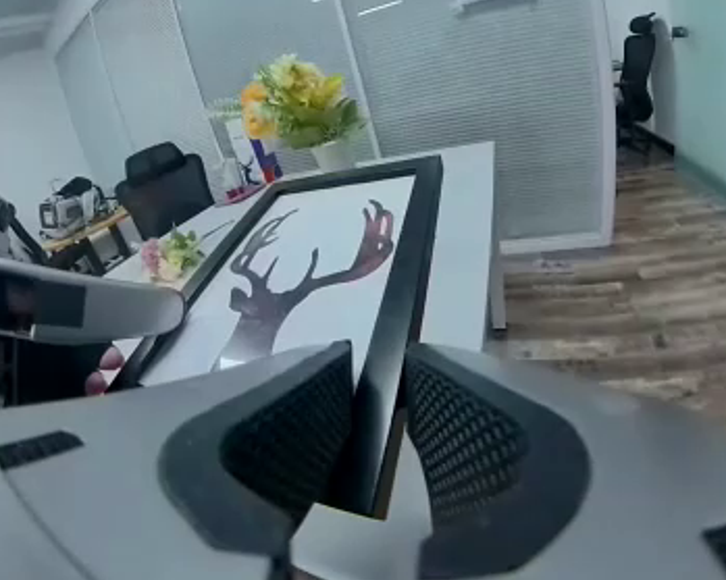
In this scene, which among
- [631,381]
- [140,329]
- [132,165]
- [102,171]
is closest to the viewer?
[140,329]

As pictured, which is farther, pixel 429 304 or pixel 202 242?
pixel 202 242

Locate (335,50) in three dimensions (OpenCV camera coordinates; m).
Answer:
(-0.148, -1.140, 1.225)

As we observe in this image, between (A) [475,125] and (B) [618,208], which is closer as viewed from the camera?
(A) [475,125]

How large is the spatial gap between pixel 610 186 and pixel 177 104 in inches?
107.42

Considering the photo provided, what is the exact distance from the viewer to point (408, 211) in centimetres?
15.6

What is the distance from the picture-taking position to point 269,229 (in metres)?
0.190

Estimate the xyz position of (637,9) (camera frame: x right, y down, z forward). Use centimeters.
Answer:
(231.7, -212.3, 134.7)

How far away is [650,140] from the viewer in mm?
1986

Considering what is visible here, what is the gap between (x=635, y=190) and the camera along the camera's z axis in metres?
1.622

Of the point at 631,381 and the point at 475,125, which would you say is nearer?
the point at 631,381

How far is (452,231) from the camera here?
50.4cm

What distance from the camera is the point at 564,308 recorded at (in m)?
1.224

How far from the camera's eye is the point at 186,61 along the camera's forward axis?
1.540 metres

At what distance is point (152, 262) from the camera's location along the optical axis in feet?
2.076

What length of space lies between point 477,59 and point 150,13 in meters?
2.232

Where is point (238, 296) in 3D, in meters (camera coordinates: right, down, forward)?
(-0.066, 0.005, 0.164)

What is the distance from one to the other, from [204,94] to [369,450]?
2.256 m

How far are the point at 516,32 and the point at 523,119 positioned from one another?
0.391 m

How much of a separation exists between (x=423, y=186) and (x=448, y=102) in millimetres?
1371

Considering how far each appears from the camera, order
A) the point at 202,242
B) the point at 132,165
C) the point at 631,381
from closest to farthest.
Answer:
the point at 202,242, the point at 631,381, the point at 132,165

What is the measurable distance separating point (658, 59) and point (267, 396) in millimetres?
3091

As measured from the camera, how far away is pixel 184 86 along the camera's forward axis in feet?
5.472
